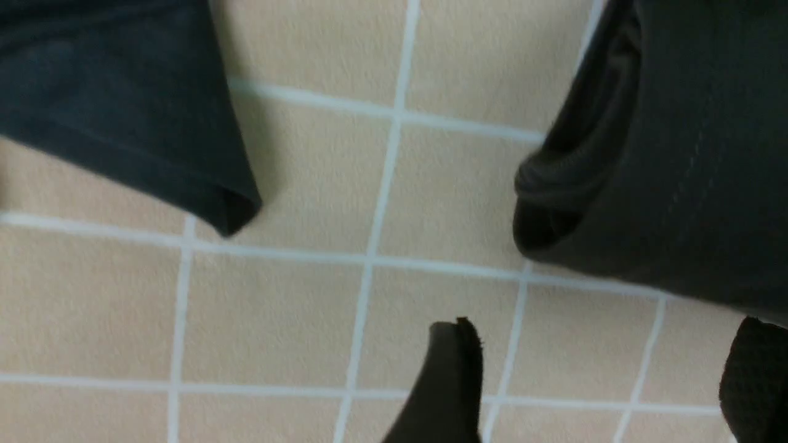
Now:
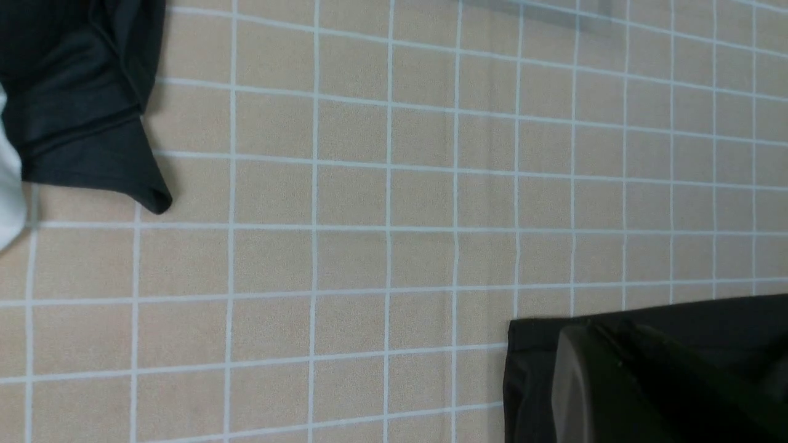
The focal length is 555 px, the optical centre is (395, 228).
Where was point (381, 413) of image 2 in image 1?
out of view
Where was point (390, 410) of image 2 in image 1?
out of view
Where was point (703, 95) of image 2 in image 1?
out of view
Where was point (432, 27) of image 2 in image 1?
out of view
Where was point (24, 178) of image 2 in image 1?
out of view
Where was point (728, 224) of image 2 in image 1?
out of view
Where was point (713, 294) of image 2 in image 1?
out of view
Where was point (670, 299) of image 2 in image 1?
out of view
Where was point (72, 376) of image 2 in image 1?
out of view
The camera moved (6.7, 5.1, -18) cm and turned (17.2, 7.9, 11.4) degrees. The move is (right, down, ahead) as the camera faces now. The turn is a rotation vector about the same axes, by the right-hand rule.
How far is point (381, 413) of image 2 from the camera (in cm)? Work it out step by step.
Match in image 1: out of view, so can't triangulate
Estimated depth ≈ 34.8 cm
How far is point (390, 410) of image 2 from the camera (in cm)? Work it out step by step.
Match in image 1: out of view, so can't triangulate
Estimated depth ≈ 35.0 cm
